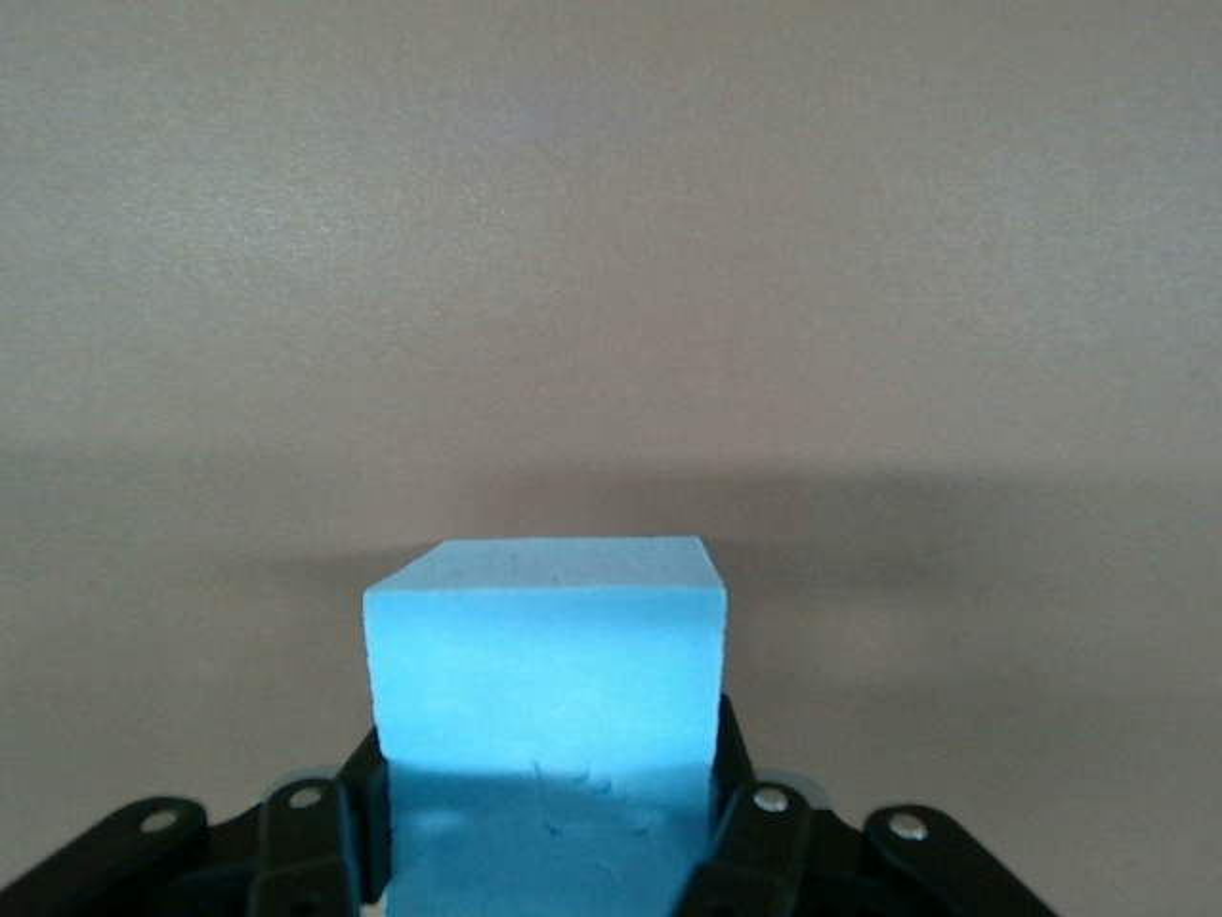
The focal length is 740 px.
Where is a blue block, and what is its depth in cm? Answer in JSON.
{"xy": [545, 669], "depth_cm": 11.9}
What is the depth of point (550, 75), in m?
0.165
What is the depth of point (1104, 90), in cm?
16.9
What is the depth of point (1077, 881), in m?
0.194
